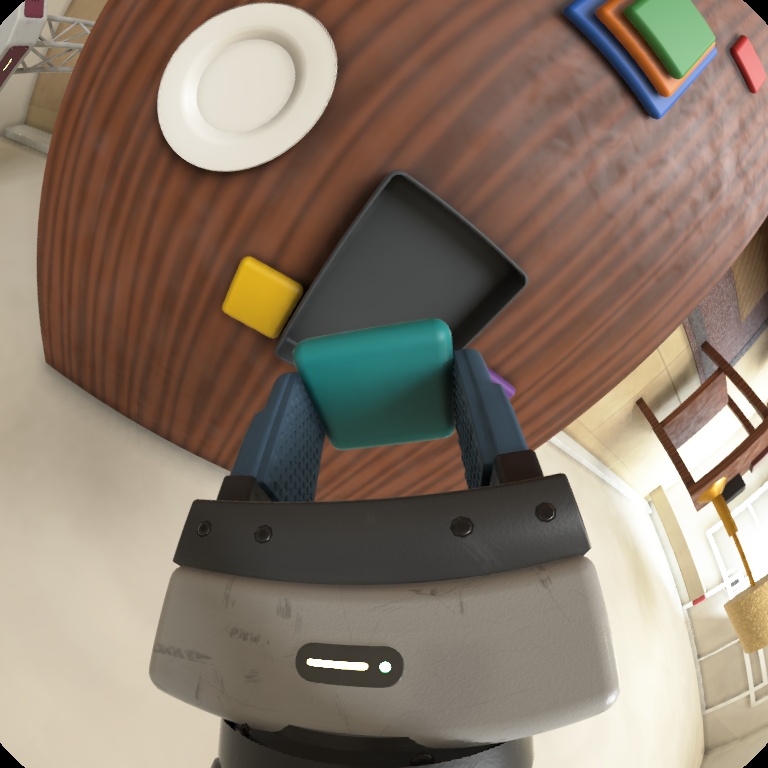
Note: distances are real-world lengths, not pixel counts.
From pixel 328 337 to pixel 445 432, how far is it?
65 mm

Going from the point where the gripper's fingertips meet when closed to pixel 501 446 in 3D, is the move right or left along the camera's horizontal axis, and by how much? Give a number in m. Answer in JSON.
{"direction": "right", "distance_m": 0.032}

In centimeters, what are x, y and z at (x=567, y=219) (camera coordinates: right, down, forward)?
(15.1, -13.5, 20.6)

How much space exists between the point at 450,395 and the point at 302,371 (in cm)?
5.8

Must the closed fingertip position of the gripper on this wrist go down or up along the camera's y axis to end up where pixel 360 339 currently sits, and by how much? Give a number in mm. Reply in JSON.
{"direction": "up", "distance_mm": 21}

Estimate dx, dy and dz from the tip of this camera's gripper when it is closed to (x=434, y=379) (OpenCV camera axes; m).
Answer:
(0.020, -0.007, -0.015)

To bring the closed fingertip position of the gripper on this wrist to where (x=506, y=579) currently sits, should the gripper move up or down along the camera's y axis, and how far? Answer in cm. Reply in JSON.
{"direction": "down", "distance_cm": 3.0}

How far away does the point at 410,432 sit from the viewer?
0.14 meters

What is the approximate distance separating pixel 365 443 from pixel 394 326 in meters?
0.06

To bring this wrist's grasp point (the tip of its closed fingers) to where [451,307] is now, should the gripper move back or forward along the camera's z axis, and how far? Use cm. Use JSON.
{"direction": "forward", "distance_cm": 12.9}

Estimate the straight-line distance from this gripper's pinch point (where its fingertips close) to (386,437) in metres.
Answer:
0.02

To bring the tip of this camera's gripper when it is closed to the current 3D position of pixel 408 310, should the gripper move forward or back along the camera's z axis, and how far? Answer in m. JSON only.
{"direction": "forward", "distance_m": 0.132}

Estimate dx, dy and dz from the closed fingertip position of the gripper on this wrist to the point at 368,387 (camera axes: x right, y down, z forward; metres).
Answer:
(-0.005, -0.004, -0.012)

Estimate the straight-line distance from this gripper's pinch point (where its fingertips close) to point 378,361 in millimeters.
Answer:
24

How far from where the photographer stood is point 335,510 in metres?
0.07

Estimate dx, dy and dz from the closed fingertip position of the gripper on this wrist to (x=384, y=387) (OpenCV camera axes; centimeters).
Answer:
(0.1, -0.4, -1.2)

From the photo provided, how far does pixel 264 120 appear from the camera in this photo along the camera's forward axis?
0.16m

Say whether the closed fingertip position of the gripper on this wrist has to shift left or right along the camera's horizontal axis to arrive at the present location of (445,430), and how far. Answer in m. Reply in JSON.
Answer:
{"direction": "right", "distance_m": 0.028}

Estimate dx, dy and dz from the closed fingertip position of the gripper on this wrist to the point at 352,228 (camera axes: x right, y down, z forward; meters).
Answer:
(-0.020, -0.109, 0.063)

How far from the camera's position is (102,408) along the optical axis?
34.2 cm
